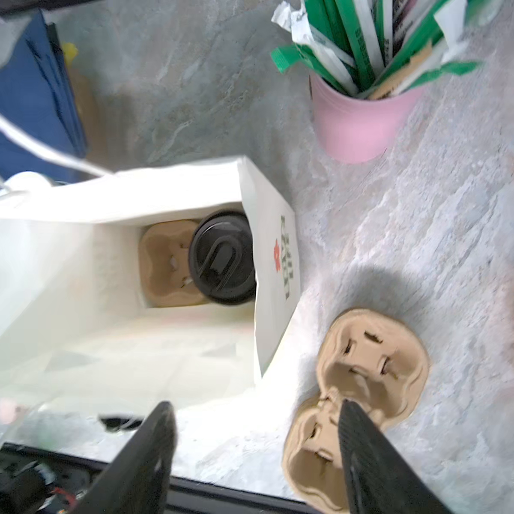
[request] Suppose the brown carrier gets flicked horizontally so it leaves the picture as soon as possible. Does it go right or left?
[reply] Left.
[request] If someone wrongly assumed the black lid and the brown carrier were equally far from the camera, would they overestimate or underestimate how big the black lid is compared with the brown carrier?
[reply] Overestimate.
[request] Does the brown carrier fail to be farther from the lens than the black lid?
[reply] No.
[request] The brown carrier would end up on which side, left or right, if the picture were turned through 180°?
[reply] Right.
